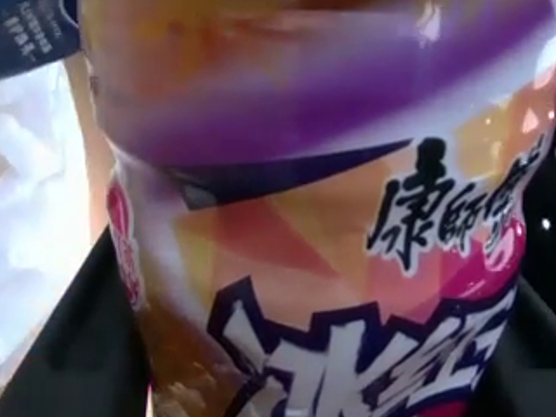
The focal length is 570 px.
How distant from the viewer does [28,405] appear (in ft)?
0.235

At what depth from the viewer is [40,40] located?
281 millimetres

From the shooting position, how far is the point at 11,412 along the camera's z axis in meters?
0.071

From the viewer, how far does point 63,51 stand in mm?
302

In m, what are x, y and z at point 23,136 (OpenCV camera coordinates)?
(-0.168, -0.048, 0.370)

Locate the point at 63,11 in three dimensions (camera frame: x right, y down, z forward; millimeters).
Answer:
(-105, -96, 275)

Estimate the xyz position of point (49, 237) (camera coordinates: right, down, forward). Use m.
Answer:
(-0.146, 0.018, 0.356)

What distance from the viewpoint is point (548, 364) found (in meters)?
0.083

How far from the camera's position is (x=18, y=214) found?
0.351 m

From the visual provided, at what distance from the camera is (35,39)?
0.913 ft

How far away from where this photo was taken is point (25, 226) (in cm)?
35.2

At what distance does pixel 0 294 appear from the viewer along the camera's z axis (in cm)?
31.9
